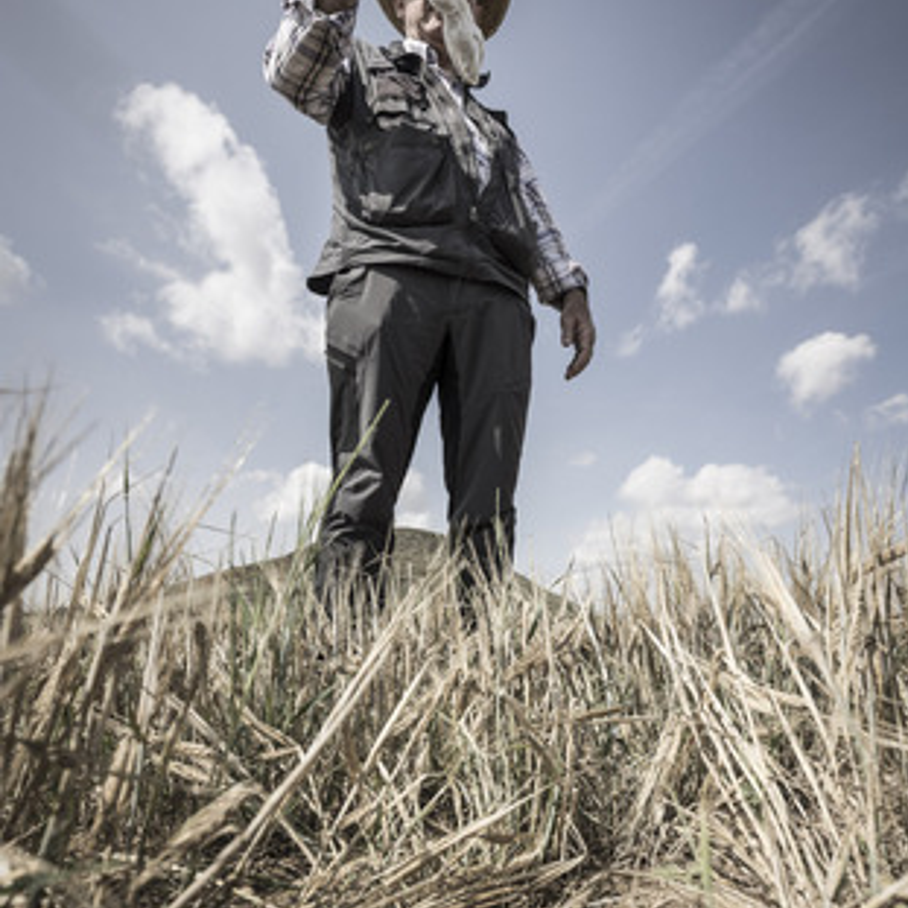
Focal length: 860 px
How far from the camera would you say the man standing on mound is, in feet? That's 6.4ft.
Please report the distance between the lens and the dark vest. Report lengths in feet. Looks like 6.4ft.
Estimate the distance that separates the man standing on mound located at 421,226 and the spot at pixel 617,672. Report lengths in feet. 4.0ft or so.
Distance of the plaid shirt from the lens, in feet? Close to 6.4ft.
Is the dark trousers nearer to the camera than the spot at pixel 389,874, or the other way round? The spot at pixel 389,874, it seems.
Determine whether the spot at pixel 392,135 is located at a distance greater than 11ft from the camera. (Y/N) N
How far does the spot at pixel 319,68 lie from the point of view of this shot, in feet? Somewhere near 6.3ft.
